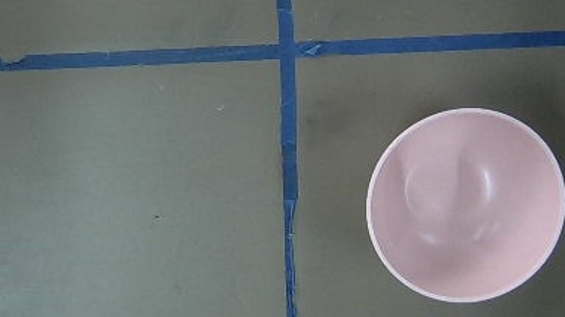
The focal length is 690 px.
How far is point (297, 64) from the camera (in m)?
0.45
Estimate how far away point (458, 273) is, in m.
0.44
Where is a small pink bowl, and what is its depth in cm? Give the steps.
Position in the image: (464, 209)
Opposite edges: (466, 108), (466, 301)
Size in pixels = 301 - 108 = 193 px
Actual size ≈ 11.6 cm
Distance = focal length · actual size / size in pixels = 690 · 11.6 / 193 = 41.5 cm
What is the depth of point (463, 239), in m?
0.46
